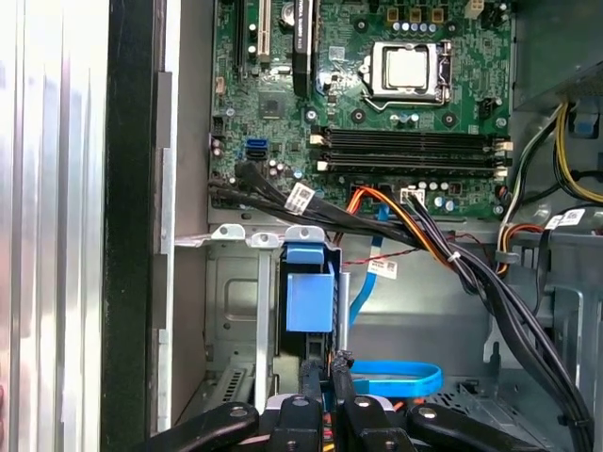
More than 0.6 meters between the camera and the surface at x=357, y=35?
no
More than 0.1 meters between the camera and the surface at x=395, y=87?
yes
More than 0.2 meters between the camera and the surface at x=160, y=413?
no
More than 0.07 meters between the camera and the surface at x=169, y=176?
yes
More than 0.1 meters between the camera and the surface at x=463, y=68?
yes
More than 0.5 meters between the camera and the surface at x=405, y=350?
no
